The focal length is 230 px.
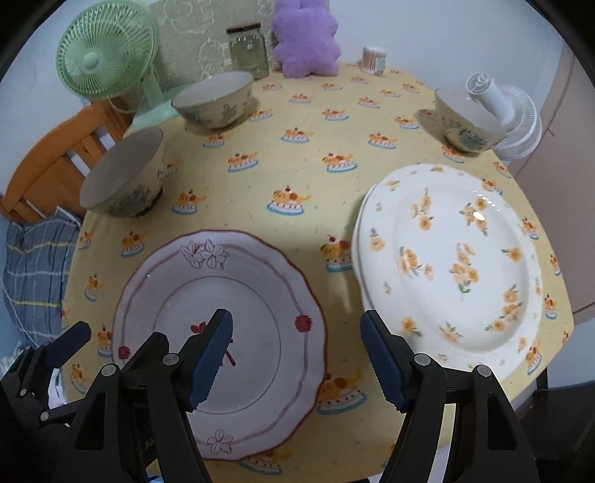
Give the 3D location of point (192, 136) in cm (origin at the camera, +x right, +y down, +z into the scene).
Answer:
(-16.2, -18.4, 29.8)

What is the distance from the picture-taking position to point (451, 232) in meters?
0.182

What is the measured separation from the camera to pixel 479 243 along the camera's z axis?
6.96 inches

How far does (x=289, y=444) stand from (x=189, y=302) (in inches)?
5.58

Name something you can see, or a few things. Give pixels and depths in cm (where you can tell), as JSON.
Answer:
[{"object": "green fan", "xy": [105, 55]}, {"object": "toothpick holder", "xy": [373, 58]}, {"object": "yellow-flowered plate", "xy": [453, 260], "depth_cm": 17.3}, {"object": "purple plush toy", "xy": [306, 38]}, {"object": "white fan", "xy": [510, 119]}, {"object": "red-rimmed white plate", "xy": [238, 298], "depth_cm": 17.7}]

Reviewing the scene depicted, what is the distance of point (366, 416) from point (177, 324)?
170 mm

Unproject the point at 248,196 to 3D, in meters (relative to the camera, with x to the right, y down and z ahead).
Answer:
(-0.049, -0.061, 0.232)

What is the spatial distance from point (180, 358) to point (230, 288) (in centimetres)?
11.0

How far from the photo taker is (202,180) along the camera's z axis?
249 mm

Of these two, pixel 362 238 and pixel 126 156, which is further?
pixel 126 156

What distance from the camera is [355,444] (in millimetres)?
125

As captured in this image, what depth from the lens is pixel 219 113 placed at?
0.803ft

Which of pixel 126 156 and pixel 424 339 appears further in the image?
pixel 126 156

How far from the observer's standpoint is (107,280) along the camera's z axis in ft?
0.651

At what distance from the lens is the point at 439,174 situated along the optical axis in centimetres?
18.3

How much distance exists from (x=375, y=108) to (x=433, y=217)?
0.240 meters

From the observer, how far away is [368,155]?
0.826 ft

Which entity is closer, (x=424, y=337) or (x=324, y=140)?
(x=424, y=337)
